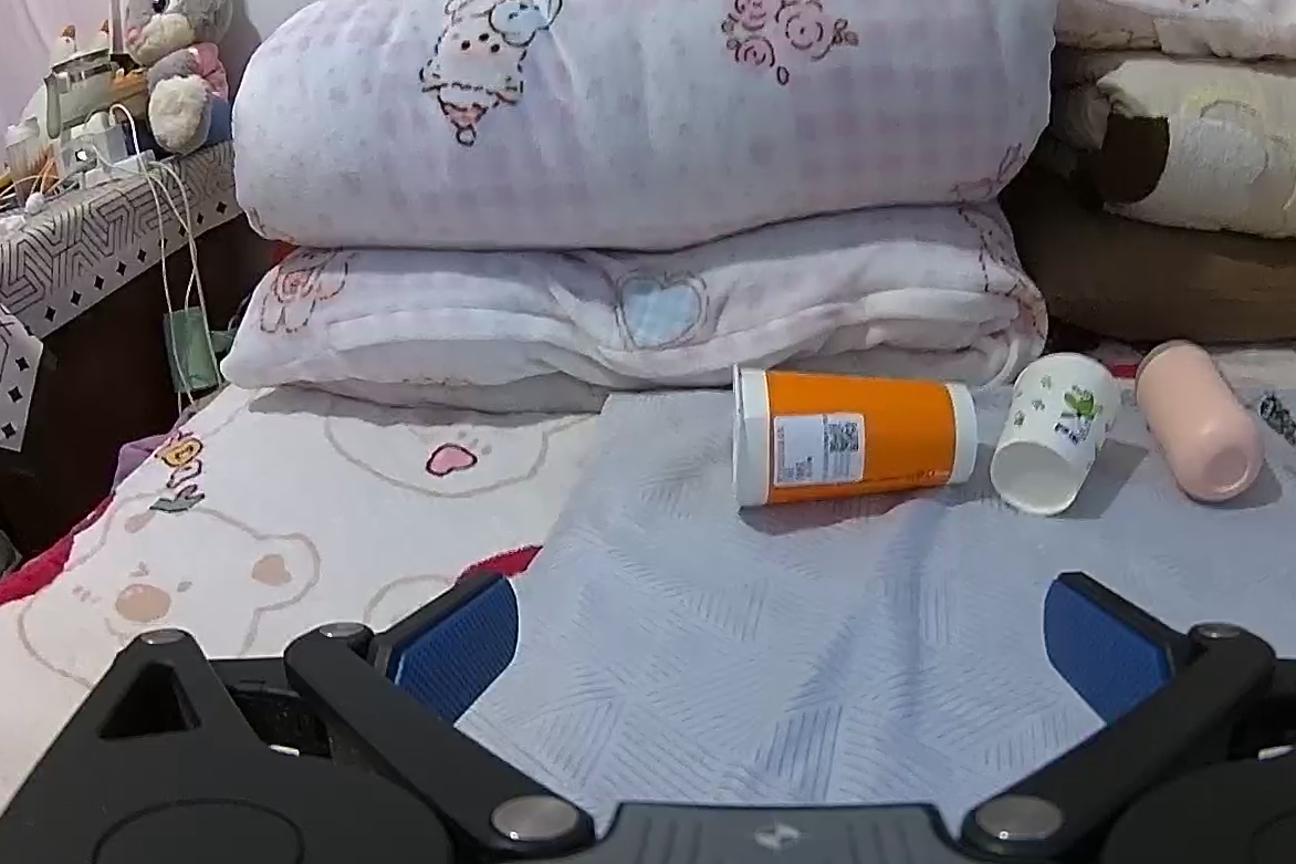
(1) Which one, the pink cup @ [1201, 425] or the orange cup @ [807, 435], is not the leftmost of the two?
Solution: the pink cup
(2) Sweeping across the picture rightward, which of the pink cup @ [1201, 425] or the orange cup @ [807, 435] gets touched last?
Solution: the pink cup
